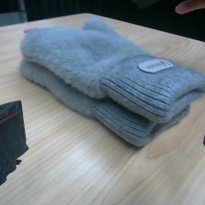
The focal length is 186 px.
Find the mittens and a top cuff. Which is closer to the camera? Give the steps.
Mittens: pixel (87, 64), depth ≈ 17.8 cm
Top cuff: pixel (155, 65), depth ≈ 15.5 cm
Comparison: 15.5 < 17.8
Answer: top cuff
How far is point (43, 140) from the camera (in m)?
0.168
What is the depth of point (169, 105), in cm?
13.0
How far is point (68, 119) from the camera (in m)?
0.192
